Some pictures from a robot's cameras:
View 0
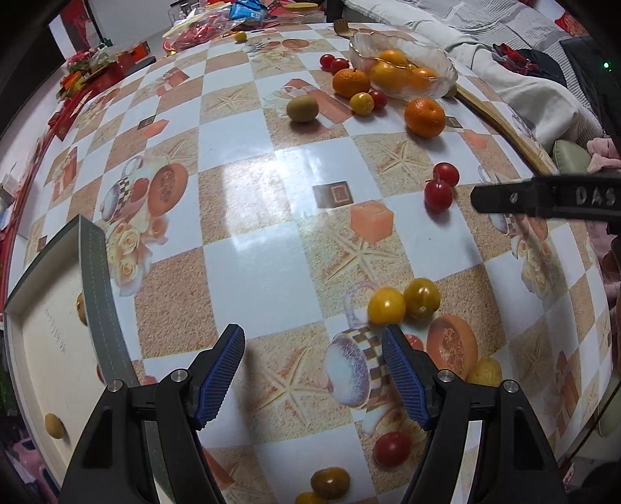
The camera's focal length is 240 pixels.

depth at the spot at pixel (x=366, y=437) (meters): 0.11
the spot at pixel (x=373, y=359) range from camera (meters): 0.13
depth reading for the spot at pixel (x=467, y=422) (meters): 0.05
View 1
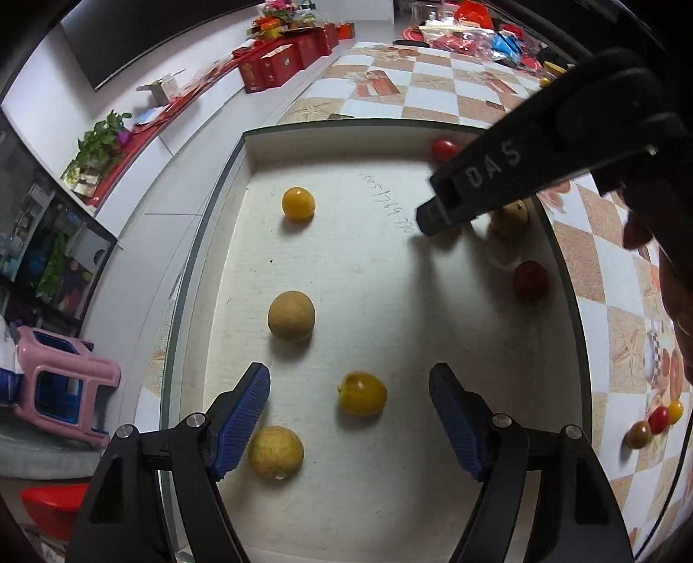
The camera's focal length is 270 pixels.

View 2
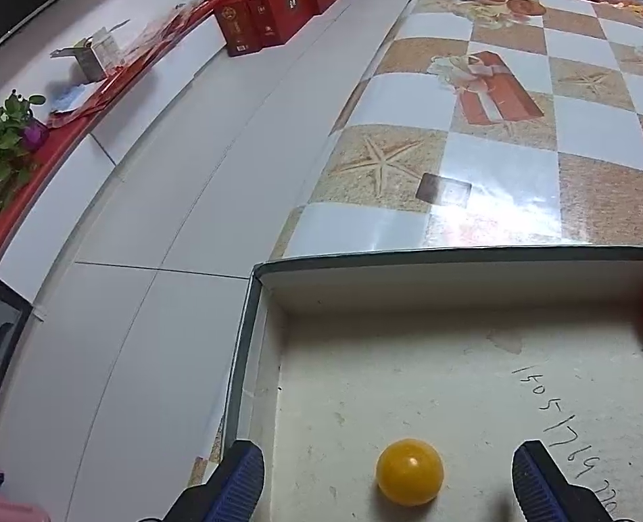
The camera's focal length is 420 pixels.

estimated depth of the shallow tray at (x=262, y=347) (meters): 0.15
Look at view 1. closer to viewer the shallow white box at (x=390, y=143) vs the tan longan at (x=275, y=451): tan longan
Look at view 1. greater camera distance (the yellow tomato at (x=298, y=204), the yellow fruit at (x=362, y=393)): yellow tomato
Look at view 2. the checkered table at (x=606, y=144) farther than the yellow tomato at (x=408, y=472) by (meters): 0.09
